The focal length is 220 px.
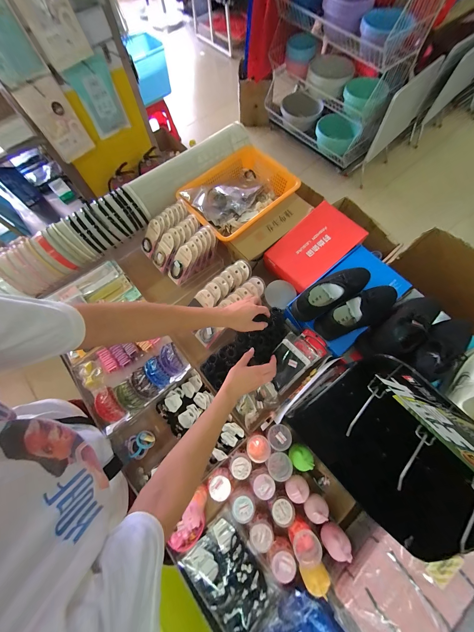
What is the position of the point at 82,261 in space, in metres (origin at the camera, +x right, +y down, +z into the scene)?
(-0.554, -0.194, 0.794)

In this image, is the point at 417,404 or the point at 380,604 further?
the point at 380,604

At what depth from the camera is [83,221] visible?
0.745 meters

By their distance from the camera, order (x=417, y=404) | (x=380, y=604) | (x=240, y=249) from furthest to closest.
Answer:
(x=240, y=249) > (x=380, y=604) > (x=417, y=404)

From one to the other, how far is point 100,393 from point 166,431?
0.728ft

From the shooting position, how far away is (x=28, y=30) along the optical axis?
0.992 meters

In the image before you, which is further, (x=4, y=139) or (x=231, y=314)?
(x=4, y=139)

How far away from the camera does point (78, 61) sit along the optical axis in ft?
3.657

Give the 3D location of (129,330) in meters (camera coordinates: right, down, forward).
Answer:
(-0.188, 0.026, 0.387)

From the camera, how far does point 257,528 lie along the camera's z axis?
52.3 centimetres

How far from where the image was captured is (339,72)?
5.859ft

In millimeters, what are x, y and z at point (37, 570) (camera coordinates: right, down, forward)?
(-168, 214, 187)

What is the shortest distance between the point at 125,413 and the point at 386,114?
2498 millimetres

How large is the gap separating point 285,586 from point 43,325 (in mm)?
735

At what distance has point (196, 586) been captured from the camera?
508 millimetres

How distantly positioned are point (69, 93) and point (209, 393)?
1.765 m

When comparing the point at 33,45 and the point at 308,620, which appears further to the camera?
the point at 33,45

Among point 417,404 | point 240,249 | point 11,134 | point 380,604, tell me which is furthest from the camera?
point 11,134

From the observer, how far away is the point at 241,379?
538mm

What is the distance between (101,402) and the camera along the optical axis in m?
0.635

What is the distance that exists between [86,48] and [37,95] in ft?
1.313

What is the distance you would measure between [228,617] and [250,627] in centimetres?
5.1

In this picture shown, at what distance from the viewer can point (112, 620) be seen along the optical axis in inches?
7.73
